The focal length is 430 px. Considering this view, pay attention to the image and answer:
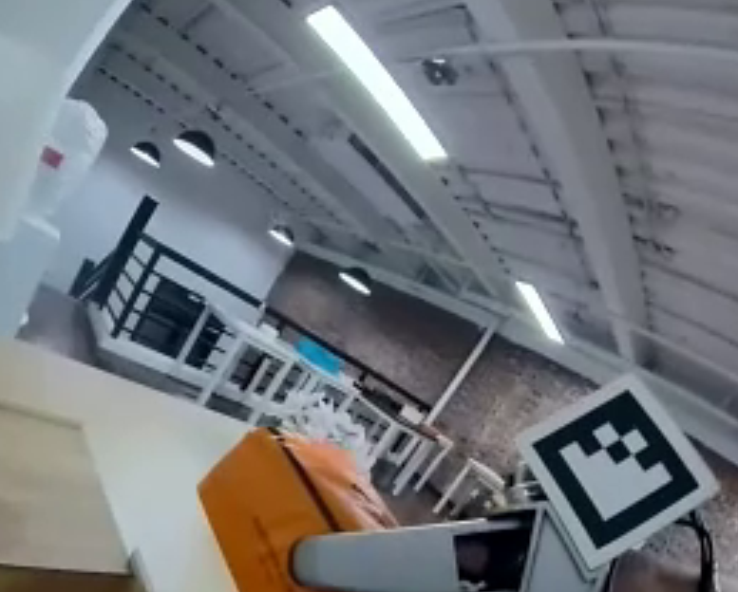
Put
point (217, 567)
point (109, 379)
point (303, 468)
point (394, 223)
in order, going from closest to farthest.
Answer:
point (303, 468)
point (217, 567)
point (109, 379)
point (394, 223)

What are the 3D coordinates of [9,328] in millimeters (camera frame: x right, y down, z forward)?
(-1308, 43, 1274)

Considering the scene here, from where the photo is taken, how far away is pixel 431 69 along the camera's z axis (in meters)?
2.154

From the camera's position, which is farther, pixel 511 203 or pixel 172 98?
pixel 172 98

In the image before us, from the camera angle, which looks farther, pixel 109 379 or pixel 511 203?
pixel 511 203

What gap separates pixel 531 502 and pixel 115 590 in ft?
0.921

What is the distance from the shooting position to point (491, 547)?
0.159 meters

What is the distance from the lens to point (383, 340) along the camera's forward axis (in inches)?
198.85

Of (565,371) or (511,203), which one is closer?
(511,203)

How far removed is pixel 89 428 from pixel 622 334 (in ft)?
15.561

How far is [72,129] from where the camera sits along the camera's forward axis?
1339mm

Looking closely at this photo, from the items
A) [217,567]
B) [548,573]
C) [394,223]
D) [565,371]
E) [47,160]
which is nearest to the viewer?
[548,573]

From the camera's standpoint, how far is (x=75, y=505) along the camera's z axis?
0.837ft

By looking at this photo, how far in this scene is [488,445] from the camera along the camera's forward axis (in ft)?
14.706

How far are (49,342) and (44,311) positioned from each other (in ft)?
2.403

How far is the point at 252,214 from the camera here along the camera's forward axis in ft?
17.666

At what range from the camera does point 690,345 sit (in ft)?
12.892

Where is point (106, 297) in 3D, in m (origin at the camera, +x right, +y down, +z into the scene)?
(-2.359, -0.093, 3.538)

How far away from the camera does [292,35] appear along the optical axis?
3068mm

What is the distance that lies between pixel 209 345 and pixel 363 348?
2028 millimetres

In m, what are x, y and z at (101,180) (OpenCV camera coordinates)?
(-2.960, -1.478, 4.472)

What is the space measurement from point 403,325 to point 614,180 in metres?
2.811

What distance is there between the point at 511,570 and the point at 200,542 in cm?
41.3
